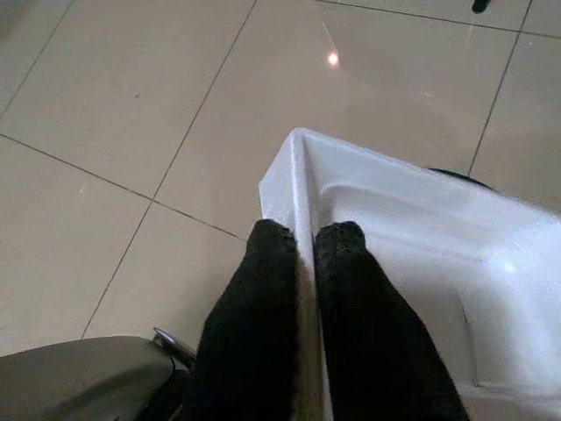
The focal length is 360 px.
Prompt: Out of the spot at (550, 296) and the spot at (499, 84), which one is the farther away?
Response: The spot at (499, 84)

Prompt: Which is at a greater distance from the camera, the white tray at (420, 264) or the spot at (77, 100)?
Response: The spot at (77, 100)

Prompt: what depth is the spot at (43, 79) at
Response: About 88.3 cm

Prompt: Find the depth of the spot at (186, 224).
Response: About 68.8 cm

